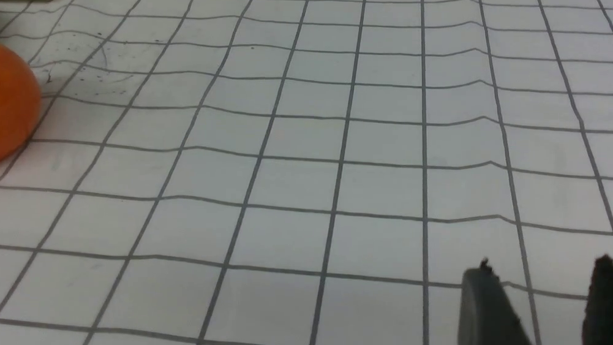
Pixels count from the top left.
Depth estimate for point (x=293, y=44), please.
419 millimetres
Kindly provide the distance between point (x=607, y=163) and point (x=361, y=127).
141 millimetres
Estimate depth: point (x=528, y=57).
389 millimetres
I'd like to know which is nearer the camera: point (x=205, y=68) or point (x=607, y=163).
point (x=607, y=163)
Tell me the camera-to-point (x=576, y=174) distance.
303 millimetres
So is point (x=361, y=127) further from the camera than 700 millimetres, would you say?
no
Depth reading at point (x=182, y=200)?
304 millimetres
